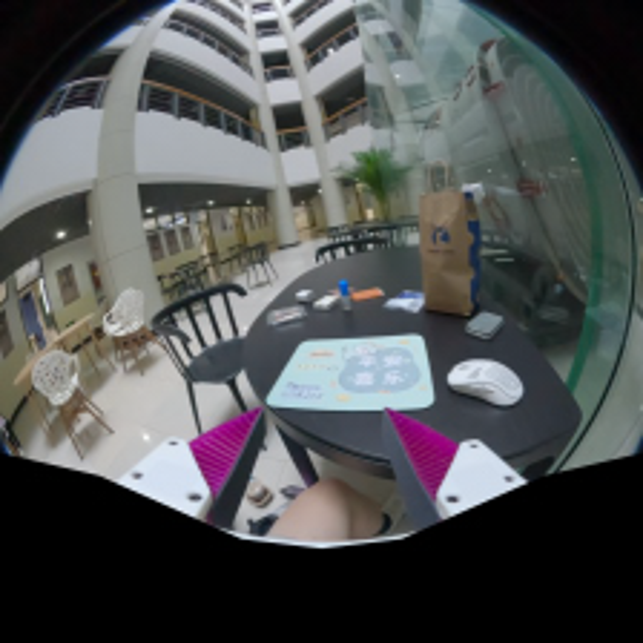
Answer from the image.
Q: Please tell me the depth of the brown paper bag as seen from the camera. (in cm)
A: 48.7
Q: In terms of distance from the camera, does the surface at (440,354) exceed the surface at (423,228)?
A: nope
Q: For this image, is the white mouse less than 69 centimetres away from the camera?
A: yep
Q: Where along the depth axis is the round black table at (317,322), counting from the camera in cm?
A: 65.7
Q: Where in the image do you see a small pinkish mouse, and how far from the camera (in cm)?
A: can't see any small pinkish mouse
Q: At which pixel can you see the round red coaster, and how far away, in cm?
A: not in frame
